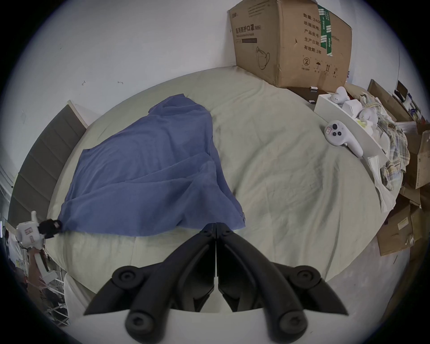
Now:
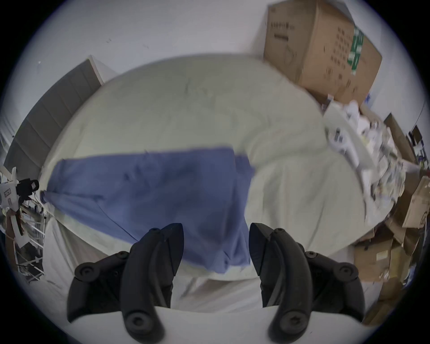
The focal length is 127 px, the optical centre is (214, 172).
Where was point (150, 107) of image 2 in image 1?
[134, 153]
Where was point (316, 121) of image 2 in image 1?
[309, 120]
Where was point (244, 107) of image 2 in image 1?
[231, 130]
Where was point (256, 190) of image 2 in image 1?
[266, 228]
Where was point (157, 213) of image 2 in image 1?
hidden
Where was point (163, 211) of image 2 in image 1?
hidden
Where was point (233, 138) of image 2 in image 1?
[227, 172]
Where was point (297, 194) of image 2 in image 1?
[311, 216]
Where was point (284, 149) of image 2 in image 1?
[286, 168]
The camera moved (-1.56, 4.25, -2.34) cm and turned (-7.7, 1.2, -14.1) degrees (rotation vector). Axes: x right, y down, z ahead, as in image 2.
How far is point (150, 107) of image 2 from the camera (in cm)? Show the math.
Same point in image 1: (134, 153)
Lens distortion: too large to triangulate
Depth by eye ≈ 30.6 cm
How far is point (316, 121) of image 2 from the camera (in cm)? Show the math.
Same point in image 1: (309, 120)
Lens distortion: too large to triangulate
Depth by eye ≈ 28.8 cm
